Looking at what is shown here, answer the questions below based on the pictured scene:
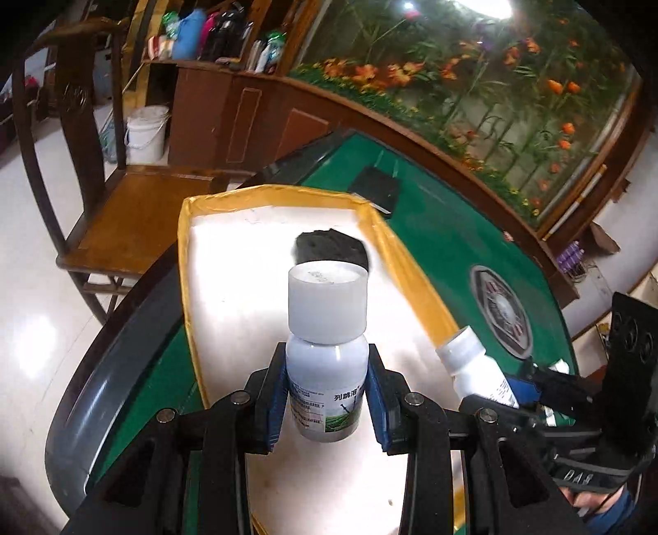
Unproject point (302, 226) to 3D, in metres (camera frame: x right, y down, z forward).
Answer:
(-0.019, -0.049, 0.213)

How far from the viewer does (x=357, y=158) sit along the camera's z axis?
464 millimetres

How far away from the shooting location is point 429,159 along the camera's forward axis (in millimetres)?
1106

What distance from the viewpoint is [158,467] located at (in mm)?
42

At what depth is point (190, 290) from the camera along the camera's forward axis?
155 mm

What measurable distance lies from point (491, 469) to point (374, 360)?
66mm

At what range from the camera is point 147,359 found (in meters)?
0.126

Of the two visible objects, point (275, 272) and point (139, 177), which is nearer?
point (275, 272)

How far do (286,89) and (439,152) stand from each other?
862 mm

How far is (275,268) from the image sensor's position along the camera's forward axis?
0.192 metres

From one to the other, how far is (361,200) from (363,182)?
15.4 centimetres

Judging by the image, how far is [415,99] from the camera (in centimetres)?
98.2

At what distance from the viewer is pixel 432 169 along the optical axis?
3.716ft

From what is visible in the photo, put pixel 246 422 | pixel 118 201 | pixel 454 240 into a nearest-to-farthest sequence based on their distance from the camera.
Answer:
pixel 246 422 < pixel 454 240 < pixel 118 201

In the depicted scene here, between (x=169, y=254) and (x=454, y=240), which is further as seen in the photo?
(x=454, y=240)

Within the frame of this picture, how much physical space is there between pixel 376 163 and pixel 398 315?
0.394 m

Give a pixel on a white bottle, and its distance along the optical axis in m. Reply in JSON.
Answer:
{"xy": [327, 371], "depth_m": 0.085}

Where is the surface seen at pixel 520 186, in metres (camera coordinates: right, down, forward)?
(1.168, -0.587, 1.091)
